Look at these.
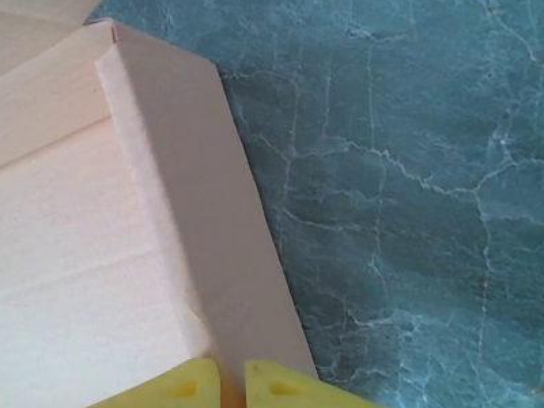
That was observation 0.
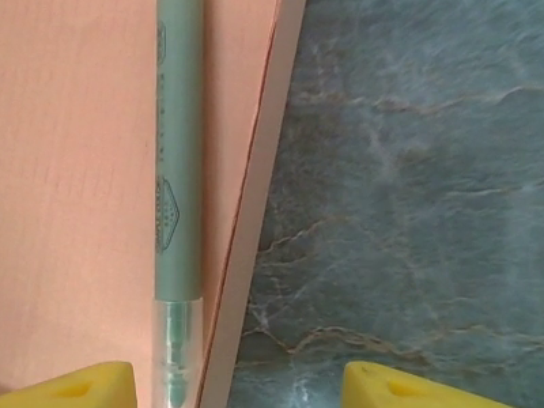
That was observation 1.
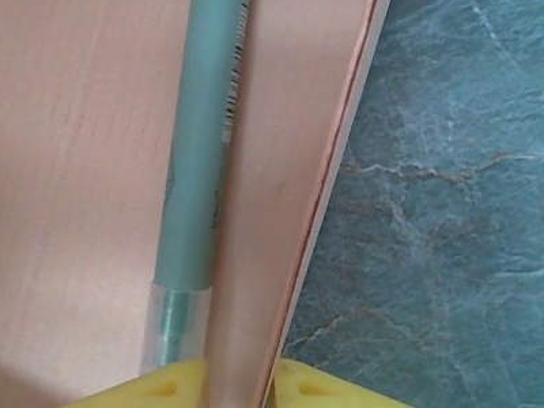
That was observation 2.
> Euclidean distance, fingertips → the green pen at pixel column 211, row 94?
Looks like 2.2 inches.
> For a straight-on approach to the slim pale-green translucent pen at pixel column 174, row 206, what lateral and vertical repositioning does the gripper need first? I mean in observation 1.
Slide 0.6 inches to the left and 0.4 inches up.
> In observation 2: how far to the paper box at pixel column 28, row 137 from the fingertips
2.9 inches in a straight line.
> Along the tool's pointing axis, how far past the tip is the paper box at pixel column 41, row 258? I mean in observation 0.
The paper box at pixel column 41, row 258: 2.2 inches.
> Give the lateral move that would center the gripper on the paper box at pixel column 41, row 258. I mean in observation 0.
Roughly 2.2 inches to the left.
